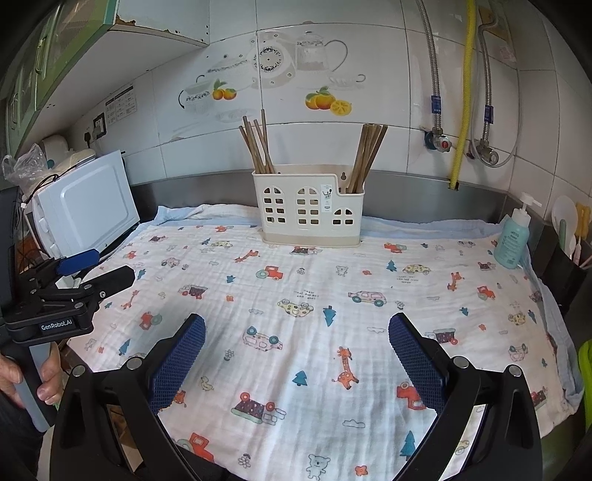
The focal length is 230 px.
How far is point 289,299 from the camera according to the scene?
32.4cm

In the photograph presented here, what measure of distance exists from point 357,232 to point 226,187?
0.34m

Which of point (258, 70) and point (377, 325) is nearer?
point (377, 325)

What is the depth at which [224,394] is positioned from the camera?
0.20 metres

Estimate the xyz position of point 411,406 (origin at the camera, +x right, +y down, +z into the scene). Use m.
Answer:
(0.121, 0.161, 0.174)

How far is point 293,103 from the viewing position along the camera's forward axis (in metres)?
0.42

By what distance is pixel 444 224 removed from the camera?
46.5 centimetres

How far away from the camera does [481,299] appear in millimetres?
274

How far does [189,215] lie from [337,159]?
41.2 cm

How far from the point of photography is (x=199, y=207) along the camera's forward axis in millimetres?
564

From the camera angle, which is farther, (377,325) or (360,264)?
(360,264)

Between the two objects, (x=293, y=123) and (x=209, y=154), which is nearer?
(x=293, y=123)

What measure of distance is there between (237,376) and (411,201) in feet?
1.61

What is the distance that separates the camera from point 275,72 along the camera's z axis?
387 mm

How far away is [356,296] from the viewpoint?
1.044 feet

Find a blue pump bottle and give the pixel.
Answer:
(514,237)

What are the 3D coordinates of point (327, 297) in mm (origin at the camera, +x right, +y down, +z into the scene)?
(46, 65, 321)

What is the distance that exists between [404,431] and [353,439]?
2.06 inches
